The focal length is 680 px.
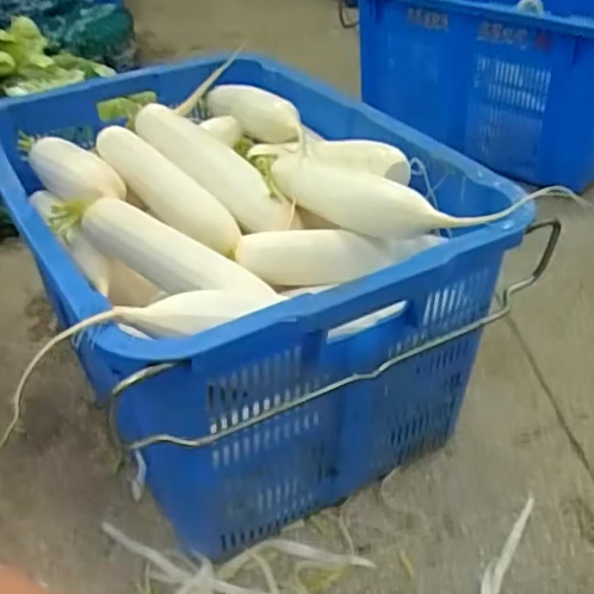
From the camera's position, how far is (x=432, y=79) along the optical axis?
1499 mm

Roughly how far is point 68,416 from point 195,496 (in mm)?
349

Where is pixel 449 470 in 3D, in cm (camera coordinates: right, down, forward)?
(20.2, 23.1, 92.3)

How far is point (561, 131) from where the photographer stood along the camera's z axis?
1389 mm

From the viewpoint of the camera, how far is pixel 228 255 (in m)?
0.788

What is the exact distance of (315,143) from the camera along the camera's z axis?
93.5cm

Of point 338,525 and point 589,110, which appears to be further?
point 589,110

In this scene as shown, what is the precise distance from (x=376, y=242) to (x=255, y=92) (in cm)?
41.6

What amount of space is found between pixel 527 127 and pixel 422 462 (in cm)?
83.5

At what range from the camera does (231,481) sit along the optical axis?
0.726 metres

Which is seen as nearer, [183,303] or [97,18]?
[183,303]

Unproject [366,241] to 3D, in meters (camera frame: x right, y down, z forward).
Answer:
(0.081, -0.065, 0.797)

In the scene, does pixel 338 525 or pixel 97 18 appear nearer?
pixel 338 525

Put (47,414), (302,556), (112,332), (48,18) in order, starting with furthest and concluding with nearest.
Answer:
(48,18) → (47,414) → (302,556) → (112,332)

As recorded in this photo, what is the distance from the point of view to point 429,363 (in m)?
0.764

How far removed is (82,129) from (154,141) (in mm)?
262

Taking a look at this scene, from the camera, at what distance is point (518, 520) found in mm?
845

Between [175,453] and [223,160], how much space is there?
0.397 m

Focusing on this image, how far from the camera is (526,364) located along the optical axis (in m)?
1.052

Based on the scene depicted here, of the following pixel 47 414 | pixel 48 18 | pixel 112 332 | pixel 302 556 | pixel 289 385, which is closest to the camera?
pixel 112 332

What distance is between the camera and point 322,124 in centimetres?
106.4

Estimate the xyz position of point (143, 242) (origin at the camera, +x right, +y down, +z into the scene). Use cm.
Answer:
(-16.7, -5.9, 73.8)

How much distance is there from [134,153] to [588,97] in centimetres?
89.6
